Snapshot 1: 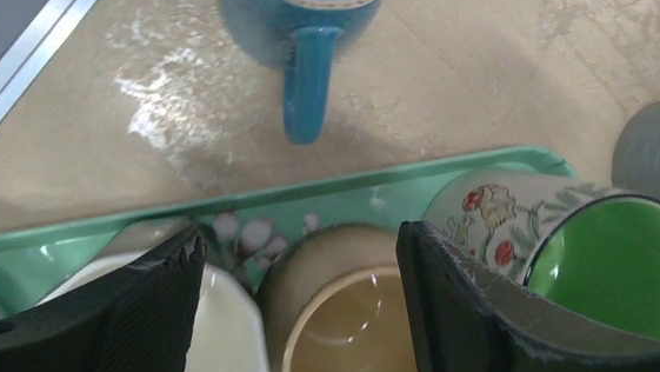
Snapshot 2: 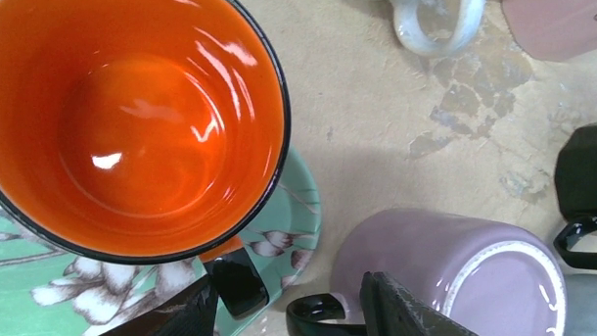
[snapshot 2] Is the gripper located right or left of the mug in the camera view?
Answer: right
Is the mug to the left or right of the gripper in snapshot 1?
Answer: right
